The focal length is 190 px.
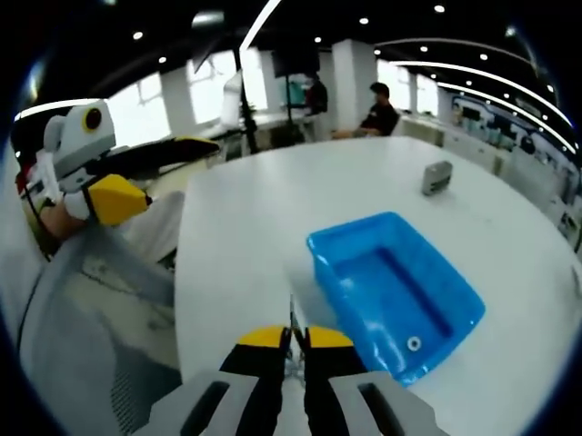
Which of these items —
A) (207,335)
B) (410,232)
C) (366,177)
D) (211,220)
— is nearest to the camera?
(207,335)

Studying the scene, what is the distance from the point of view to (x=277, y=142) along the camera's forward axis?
97.09 inches

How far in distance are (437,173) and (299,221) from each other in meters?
0.32

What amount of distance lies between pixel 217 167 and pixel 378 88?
1744 millimetres

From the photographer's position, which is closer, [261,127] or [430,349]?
[430,349]

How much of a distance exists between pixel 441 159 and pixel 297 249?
0.76 meters

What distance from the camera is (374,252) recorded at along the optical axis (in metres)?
0.24

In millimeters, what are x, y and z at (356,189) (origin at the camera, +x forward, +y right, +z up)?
(388, 133, 91)

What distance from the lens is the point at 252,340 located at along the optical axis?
0.08m

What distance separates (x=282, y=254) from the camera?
0.26m

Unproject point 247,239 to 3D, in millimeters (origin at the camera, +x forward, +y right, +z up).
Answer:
(290, -70, -11)

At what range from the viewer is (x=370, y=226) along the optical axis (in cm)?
21.7

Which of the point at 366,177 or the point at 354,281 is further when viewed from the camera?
the point at 366,177

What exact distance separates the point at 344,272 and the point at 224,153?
2.17 metres

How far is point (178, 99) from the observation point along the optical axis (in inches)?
103.18

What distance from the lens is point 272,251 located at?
26.4 cm

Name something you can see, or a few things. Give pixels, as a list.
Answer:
- thin metal tweezers (291, 313)
- single small ring-shaped washer (416, 343)

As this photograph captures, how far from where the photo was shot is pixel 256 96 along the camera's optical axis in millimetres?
3222
